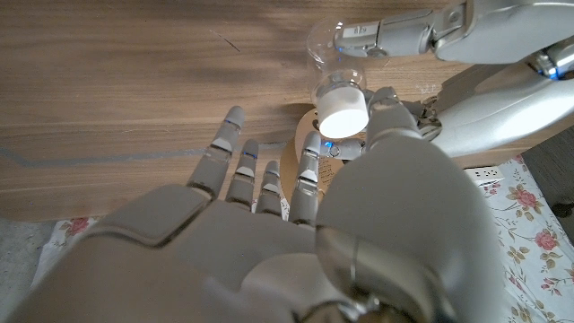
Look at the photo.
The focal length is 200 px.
Question: Kindly provide the distance between point x=91, y=38 and point x=131, y=38. Answer in centimetres. Just the number.
Answer: 3.7

Question: Give the depth of point x=131, y=38 relative to the camera. Answer in centimetres. Just the number.
Answer: 21.4

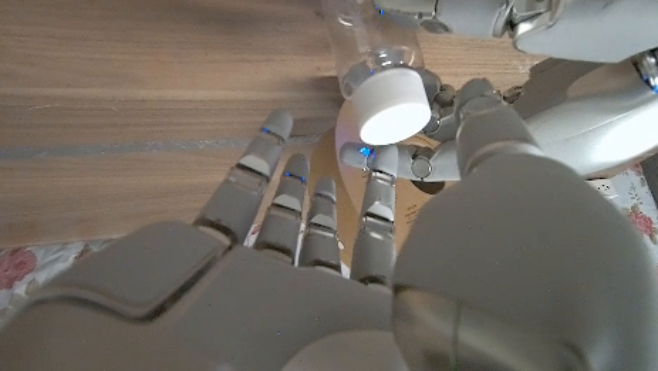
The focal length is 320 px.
Question: Kindly provide the distance between point x=87, y=73 and point x=50, y=80. Answer in centimetres. Just the number.
Answer: 3.1

Question: Give the depth of point x=115, y=161 relative to the camera. Answer in centimetres. Just the number.
Answer: 39.9

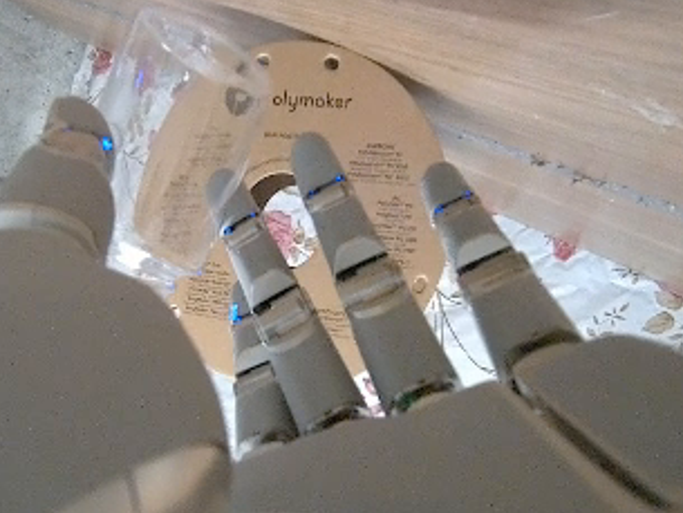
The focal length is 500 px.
Question: Kindly provide the distance between the medicine bottle at x=173, y=104 and point x=426, y=222. Answer in centimetres. Just the number.
Answer: 19.5

Question: Give the depth of the medicine bottle at x=173, y=104 relative to the camera. Answer in centimetres. Just the number.
Answer: 13.1

